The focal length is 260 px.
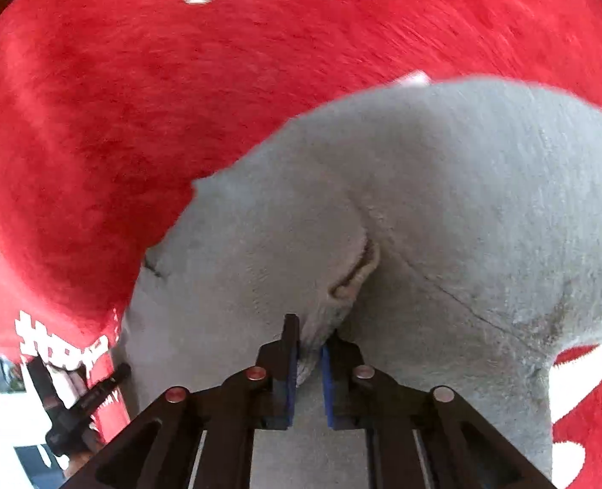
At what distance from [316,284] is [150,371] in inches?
8.85

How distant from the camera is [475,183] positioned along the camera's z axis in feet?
0.34

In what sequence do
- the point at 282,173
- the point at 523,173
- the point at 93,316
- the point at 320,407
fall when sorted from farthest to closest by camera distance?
1. the point at 93,316
2. the point at 282,173
3. the point at 320,407
4. the point at 523,173

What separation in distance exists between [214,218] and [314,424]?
0.16m

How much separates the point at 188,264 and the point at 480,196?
21.2 centimetres

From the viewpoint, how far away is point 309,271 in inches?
5.40

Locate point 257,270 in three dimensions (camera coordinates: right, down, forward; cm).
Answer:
(-2.6, 1.6, 15.8)

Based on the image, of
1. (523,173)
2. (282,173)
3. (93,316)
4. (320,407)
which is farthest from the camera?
(93,316)

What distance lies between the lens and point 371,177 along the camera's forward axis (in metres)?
0.13

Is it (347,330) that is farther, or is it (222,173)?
(222,173)

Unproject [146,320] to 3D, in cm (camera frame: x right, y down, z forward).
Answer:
(-16.9, 8.1, 24.1)

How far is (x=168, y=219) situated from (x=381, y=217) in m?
0.23

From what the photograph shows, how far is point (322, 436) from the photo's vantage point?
0.378 ft

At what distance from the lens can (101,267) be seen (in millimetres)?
278

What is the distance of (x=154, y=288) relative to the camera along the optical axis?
24.0cm

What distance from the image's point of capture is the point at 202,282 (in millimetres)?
189

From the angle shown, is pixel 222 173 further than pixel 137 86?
Yes

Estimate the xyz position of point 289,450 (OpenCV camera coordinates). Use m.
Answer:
(-0.008, 0.125, 0.122)

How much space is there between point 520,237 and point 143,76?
0.24 m

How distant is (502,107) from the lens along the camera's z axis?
9.5 cm

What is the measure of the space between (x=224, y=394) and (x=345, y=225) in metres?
0.10

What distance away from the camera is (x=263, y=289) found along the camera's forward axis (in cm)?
15.2
